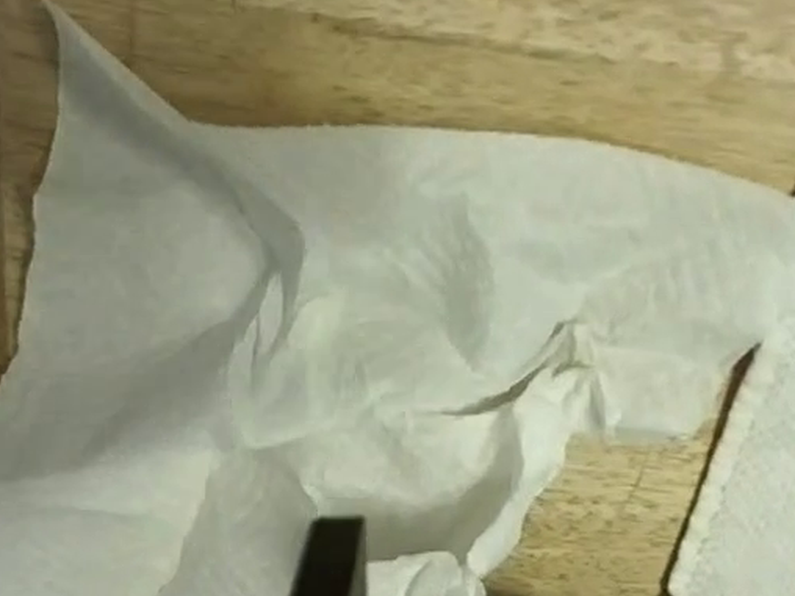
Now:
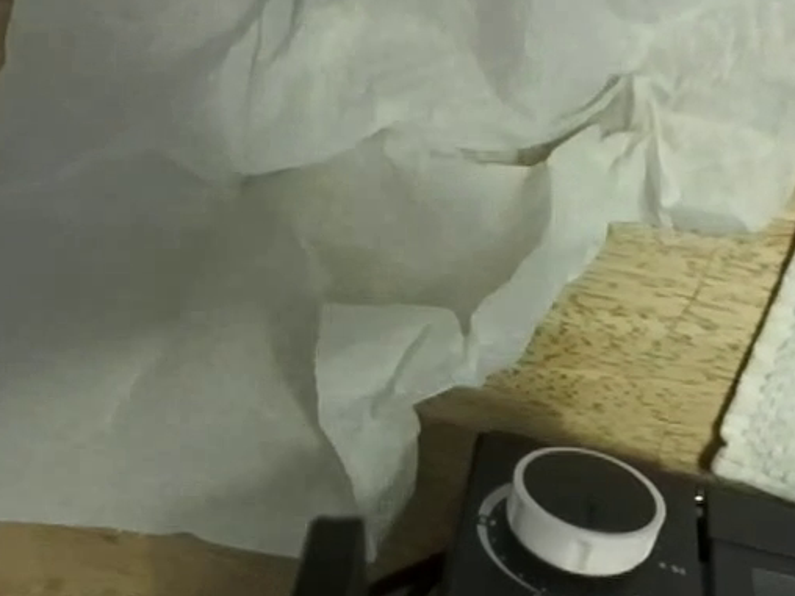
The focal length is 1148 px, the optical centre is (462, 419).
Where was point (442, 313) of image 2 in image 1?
[441, 555]
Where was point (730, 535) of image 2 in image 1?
out of view
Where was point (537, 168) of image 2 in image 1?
[503, 412]
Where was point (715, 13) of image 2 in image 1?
[640, 277]
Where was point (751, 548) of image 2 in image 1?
out of view
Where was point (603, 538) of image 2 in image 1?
out of view
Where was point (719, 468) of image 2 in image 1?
out of view
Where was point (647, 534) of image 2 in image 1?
out of view
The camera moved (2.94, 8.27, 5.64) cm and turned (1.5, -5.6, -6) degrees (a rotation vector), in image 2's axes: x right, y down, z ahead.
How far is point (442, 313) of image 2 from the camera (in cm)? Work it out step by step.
Match in image 1: (441, 555)
Lens distortion: small
With the camera's turn undone = (441, 555) rotated by (-1.5, 5.6, 6) degrees = (538, 589)
Shift in y = 589 − 313 = 276 px
Pixels from centre = 589 − 419 = 170 px
Depth = (focal length × move down − pixels from centre × move ahead) ÷ shift = (1148 × 8.27 − 170 × 5.64) ÷ 276 = (9493.96 − 958.8) ÷ 276 = 8535.16 ÷ 276 = 30.9 cm
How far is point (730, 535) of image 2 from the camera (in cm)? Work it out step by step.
Match in image 1: out of view, so can't triangulate
Estimated depth ≈ 34.0 cm
